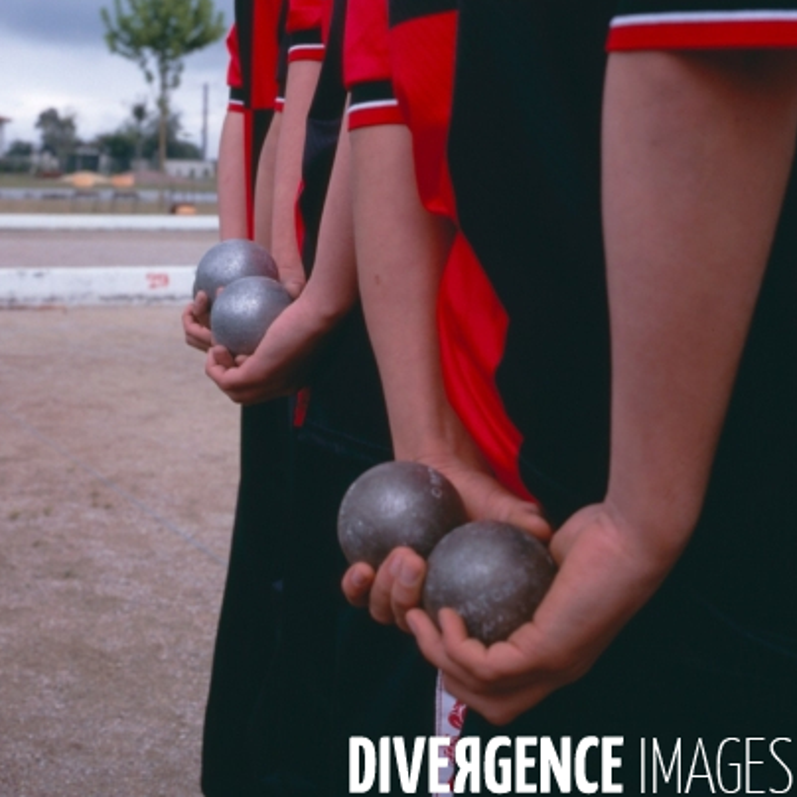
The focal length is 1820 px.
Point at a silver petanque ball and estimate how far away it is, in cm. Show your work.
Position in the image: (488, 579)
Opposite edges: (425, 586), (557, 569)
Apparent span = √((557 - 425)² + (586 - 569)²) = 133 px
Real span ≈ 7.5 cm
Distance from the camera = focal length × real span / apparent span = 1820 × 7.5 / 133 = 102.6 cm
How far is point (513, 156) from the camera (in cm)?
106.0
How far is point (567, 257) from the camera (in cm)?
105.6
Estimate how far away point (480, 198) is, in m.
1.08
